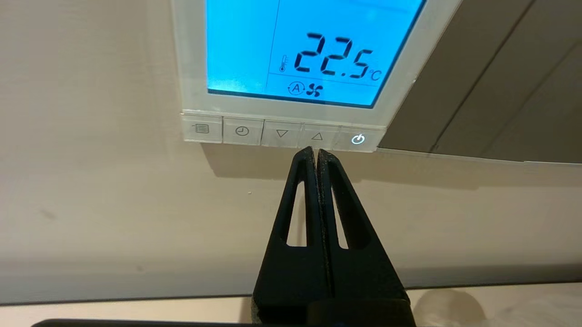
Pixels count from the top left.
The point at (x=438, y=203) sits 8.5 inches from the camera.
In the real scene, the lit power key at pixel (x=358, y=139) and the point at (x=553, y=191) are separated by 7.3 inches, point to point.
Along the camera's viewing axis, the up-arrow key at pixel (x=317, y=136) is 5.1 inches out.
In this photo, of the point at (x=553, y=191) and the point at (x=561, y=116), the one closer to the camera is the point at (x=561, y=116).
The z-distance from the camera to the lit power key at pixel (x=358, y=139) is 5.2 inches.
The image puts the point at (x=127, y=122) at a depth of 5.3 inches.
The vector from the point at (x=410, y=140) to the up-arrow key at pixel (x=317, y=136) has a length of 1.8 inches.
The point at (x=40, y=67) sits 4.4 inches from the camera.
